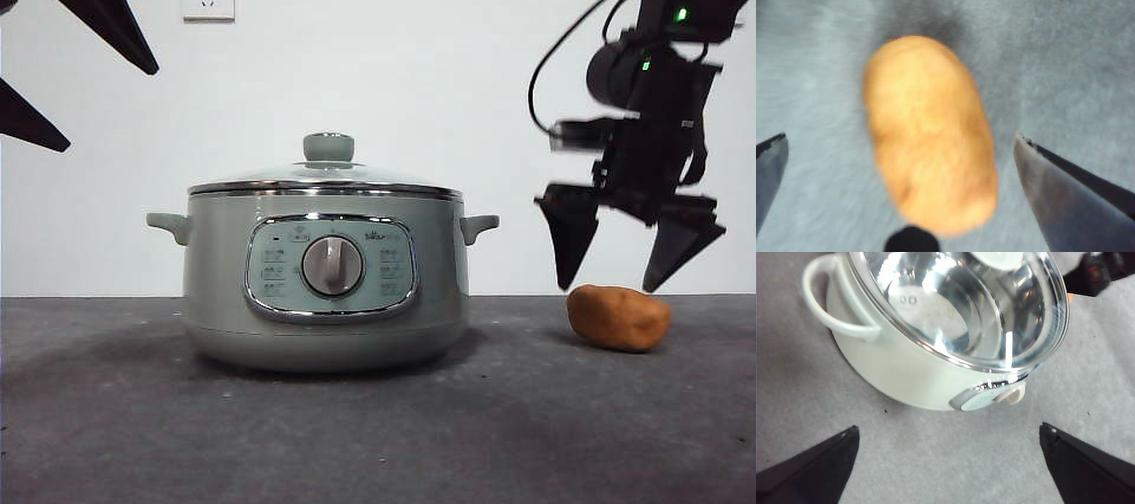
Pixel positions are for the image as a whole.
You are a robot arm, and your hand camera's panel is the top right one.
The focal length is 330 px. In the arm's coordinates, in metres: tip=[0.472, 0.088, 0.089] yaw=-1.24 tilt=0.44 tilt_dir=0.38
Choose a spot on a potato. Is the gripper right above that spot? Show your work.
Potato: pixel (928, 131)
Going straight down, the gripper lands at: (910, 152)
Gap right in the picture ≈ 0.007 m
Gap up in the picture ≈ 0.008 m
Picture right, in the arm's axes = (cos(yaw), sin(yaw)) = (cos(-1.24), sin(-1.24)) = (0.325, -0.946)
Picture up, in the arm's axes = (-sin(yaw), cos(yaw)) = (0.946, 0.325)
Move = gap right × picture right + gap up × picture up = 0.007 × (0.325, -0.946) + 0.008 × (0.946, 0.325) = (0.010, -0.004) m
Target = tip + move = (0.472, 0.088) + (0.010, -0.004) = (0.482, 0.084) m
Distance to move = √(0.010² + (-0.004)²) = 0.011 m
Lined up (within 0.02 m)? 0.011 < 0.02, so yes
